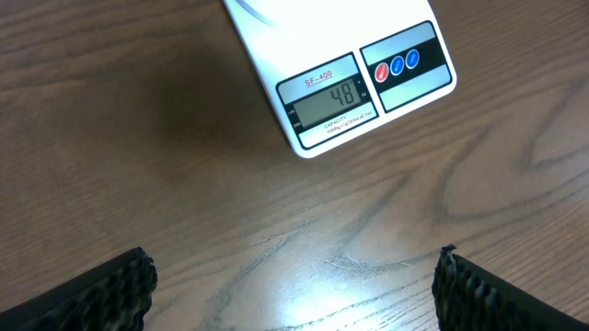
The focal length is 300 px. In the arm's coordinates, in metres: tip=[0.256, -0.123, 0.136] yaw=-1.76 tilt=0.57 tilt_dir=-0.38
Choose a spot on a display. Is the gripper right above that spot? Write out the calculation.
Display: pixel (331, 96)
Going straight down, the gripper lands at: (274, 226)
Error right in the image ≈ 0.042 m
Error up in the image ≈ 0.101 m
Image right, in the arm's axes = (cos(yaw), sin(yaw)) = (cos(-1.76), sin(-1.76)) = (-0.188, -0.982)
Image up, in the arm's axes = (-sin(yaw), cos(yaw)) = (0.982, -0.188)
Move = error right · image right + error up · image up = 0.042 · (-0.188, -0.982) + 0.101 · (0.982, -0.188) = (0.091, -0.060) m
New position = tip + move = (0.256, -0.123) + (0.091, -0.060) = (0.347, -0.183) m
Distance to move = √(0.091² + (-0.060)²) = 0.109 m
Lined up (within 0.02 m)? 0.109 ≥ 0.02, so no
